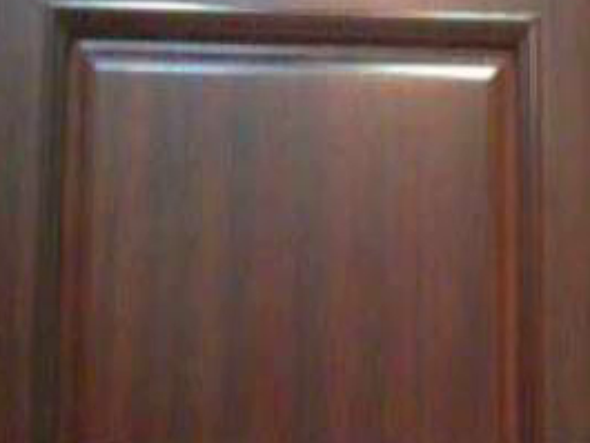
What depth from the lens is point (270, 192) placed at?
25.73 inches

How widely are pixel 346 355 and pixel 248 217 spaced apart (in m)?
0.125

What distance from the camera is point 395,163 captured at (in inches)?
25.56

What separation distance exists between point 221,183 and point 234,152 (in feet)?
0.079

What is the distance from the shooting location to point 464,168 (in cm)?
64.3

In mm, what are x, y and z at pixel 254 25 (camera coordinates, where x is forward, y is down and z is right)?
(676, -130, -33)

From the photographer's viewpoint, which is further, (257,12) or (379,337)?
(257,12)

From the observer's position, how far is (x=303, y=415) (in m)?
0.621

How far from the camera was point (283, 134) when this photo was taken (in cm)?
66.1

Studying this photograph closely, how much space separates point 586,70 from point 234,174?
32.6 cm

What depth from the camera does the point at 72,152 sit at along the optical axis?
26.37 inches

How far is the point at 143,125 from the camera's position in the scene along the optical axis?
670mm

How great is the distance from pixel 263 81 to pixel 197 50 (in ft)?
0.205

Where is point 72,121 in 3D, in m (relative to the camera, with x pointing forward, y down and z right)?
(0.674, -0.063, -0.191)

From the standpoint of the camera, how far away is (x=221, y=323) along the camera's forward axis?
63.8 centimetres

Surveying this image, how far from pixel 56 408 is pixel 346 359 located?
247mm

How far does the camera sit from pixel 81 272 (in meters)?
0.652

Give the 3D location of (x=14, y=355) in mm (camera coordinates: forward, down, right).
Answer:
(643, 87, -235)

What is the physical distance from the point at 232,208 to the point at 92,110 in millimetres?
139
